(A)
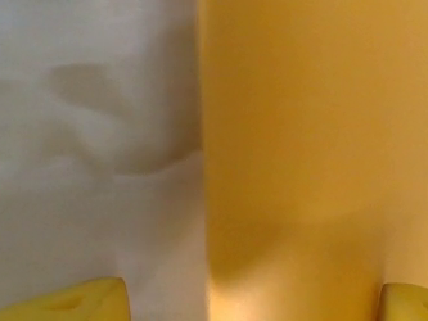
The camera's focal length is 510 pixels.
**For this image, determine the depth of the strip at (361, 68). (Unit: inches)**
3.9 in

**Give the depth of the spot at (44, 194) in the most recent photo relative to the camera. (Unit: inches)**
3.4 in

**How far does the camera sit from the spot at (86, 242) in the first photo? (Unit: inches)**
3.6 in

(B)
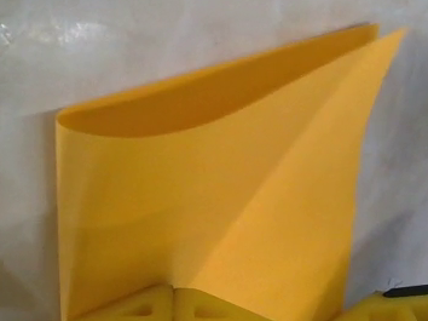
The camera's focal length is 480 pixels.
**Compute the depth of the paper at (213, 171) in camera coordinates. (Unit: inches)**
3.7 in

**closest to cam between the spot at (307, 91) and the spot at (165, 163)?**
the spot at (165, 163)

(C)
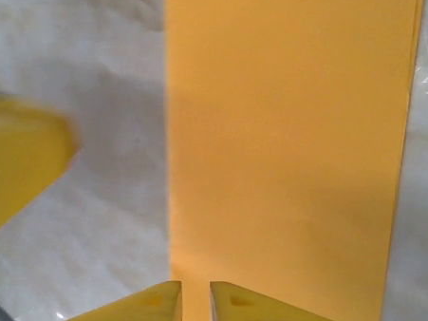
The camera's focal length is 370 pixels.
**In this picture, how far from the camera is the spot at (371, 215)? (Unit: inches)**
5.4 in

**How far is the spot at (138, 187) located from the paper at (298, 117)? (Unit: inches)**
3.9 in

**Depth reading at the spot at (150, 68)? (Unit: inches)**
7.1 in

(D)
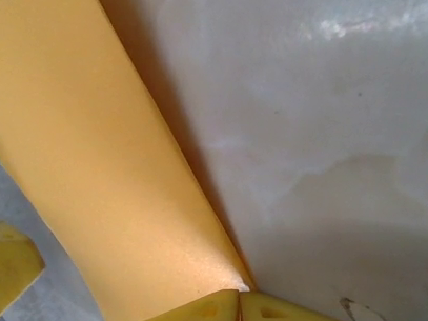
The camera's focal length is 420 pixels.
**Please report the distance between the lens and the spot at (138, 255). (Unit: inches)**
4.7 in

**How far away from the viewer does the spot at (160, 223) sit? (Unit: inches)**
4.0 in

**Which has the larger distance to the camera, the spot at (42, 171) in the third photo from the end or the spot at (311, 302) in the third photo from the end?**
the spot at (311, 302) in the third photo from the end

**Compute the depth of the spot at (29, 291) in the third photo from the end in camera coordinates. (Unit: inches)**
2.8 in

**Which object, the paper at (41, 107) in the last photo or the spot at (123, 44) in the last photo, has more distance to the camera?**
the paper at (41, 107) in the last photo

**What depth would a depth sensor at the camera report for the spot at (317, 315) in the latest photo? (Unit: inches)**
3.0 in

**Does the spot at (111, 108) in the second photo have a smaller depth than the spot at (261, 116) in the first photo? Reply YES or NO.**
YES

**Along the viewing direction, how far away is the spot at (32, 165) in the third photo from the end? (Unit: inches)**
2.6 in

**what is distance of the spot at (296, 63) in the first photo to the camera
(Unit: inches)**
3.6 in

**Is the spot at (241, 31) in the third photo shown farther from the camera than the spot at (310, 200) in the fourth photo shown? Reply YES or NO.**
YES

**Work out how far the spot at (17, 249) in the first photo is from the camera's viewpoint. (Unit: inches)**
3.5 in

